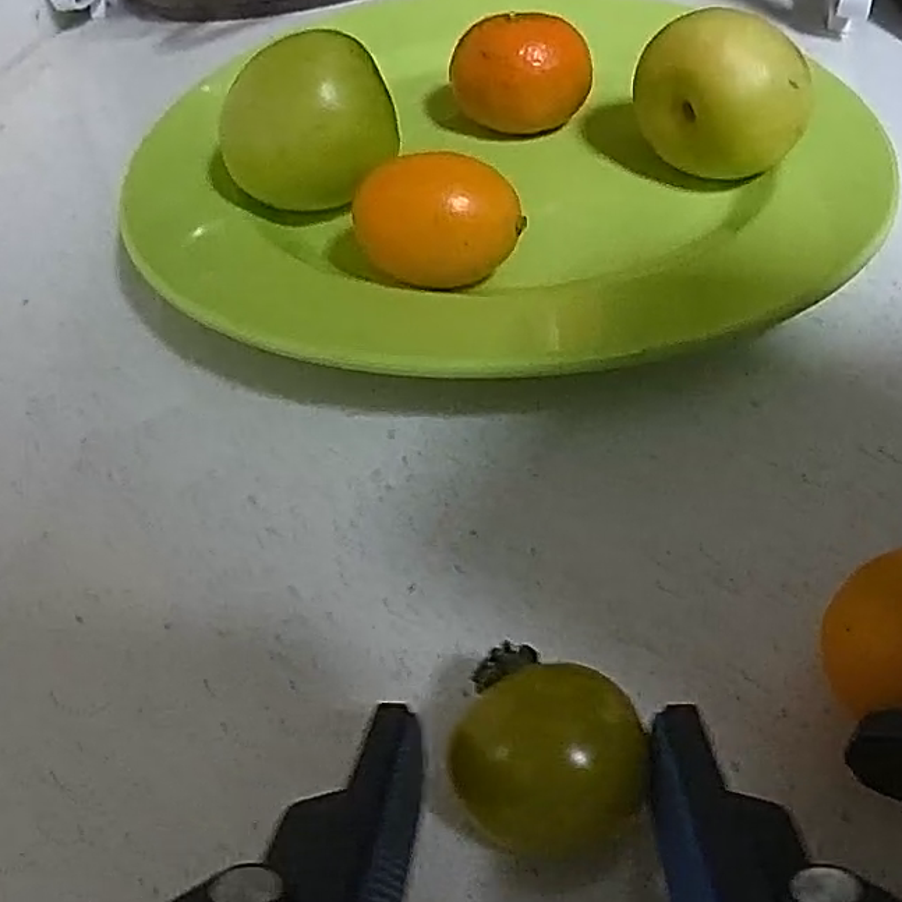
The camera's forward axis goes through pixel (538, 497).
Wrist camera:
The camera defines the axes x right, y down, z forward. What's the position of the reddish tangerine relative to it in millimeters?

(-4, -126, 223)

